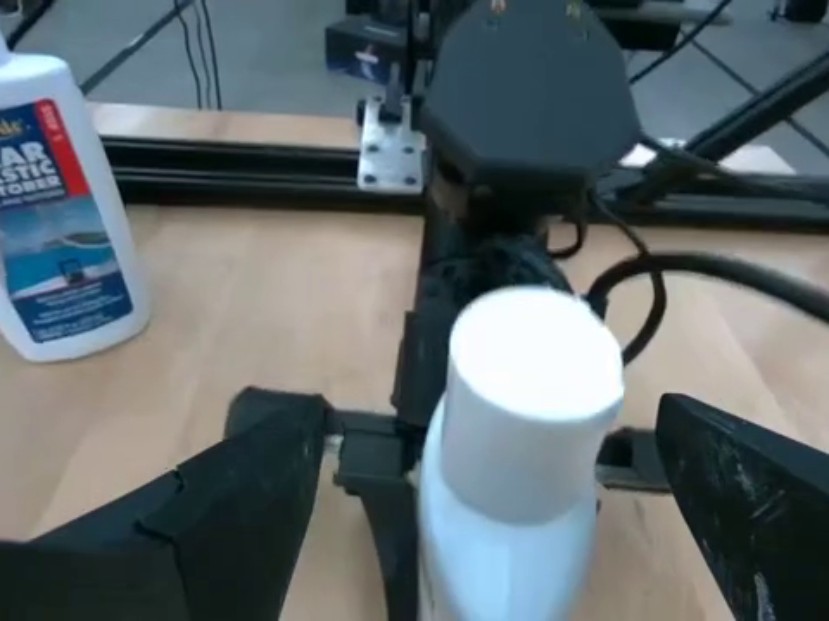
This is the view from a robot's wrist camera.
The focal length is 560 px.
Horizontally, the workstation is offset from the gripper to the left.
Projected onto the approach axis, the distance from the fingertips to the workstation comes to 13 centimetres.
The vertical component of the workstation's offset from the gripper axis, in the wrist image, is 9 centimetres down.
